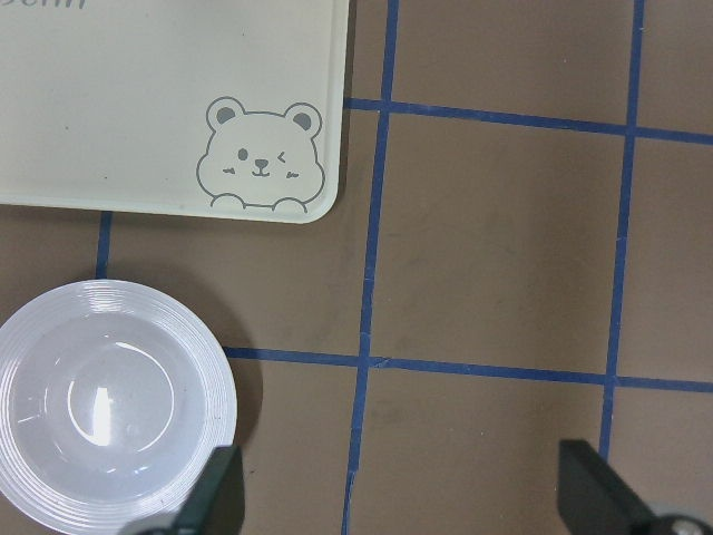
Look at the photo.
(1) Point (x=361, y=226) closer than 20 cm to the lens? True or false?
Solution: False
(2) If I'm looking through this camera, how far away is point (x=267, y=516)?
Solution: 48.1 cm
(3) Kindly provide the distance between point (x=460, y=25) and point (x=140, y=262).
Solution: 36.8 cm
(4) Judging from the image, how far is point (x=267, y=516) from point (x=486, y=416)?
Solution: 22.4 cm
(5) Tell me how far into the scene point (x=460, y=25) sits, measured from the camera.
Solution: 48.4 cm
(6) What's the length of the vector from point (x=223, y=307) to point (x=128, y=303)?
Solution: 8.0 cm
